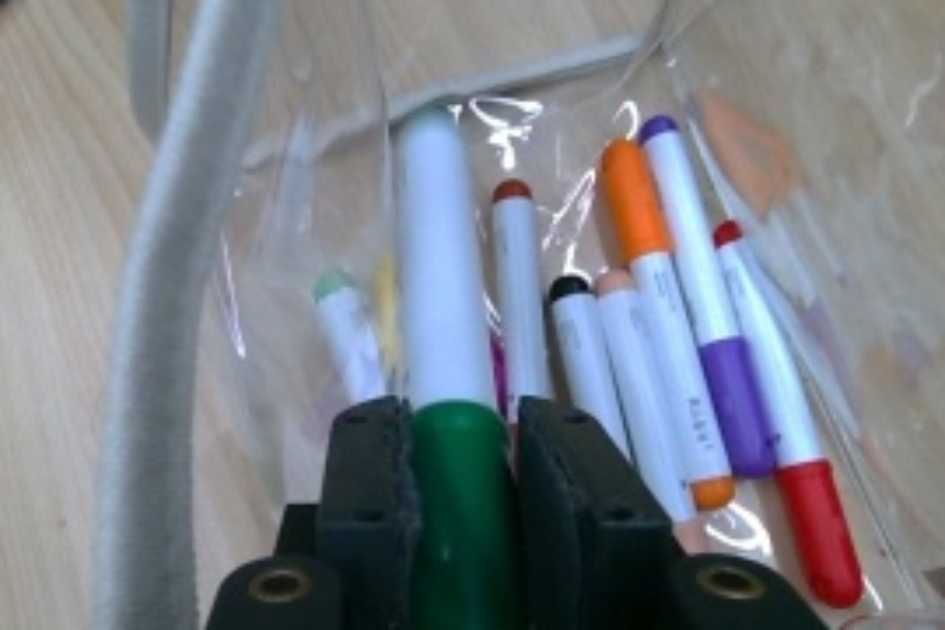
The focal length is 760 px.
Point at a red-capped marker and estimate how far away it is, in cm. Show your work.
Position in the image: (806, 470)
Edges: (727, 222), (844, 607)
Span in the image = sqrt((844 - 727)^2 + (607 - 222)^2) = 402 px
Real span: about 13.5 cm
Depth = focal length * real span / span in the image = 760 * 13.5 / 402 = 25.5 cm
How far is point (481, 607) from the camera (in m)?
0.093
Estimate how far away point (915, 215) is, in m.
0.284
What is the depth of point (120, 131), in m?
0.289
